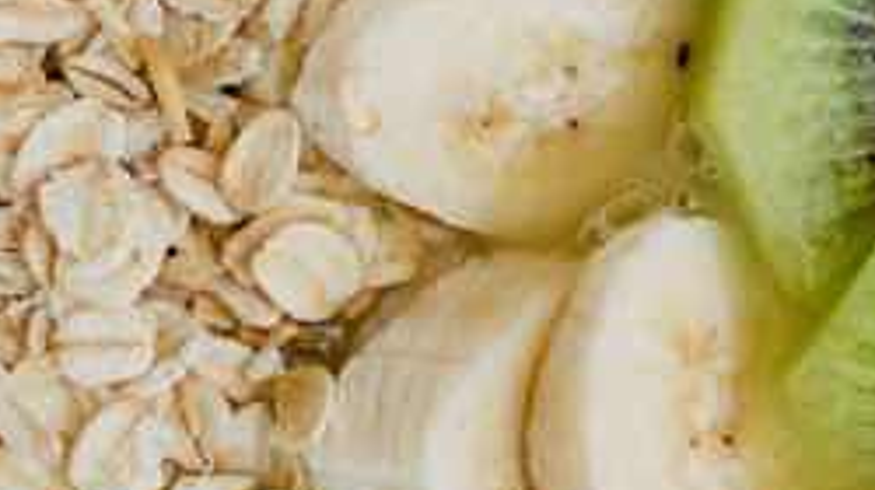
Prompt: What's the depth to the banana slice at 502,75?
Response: Roughly 11.9 inches.

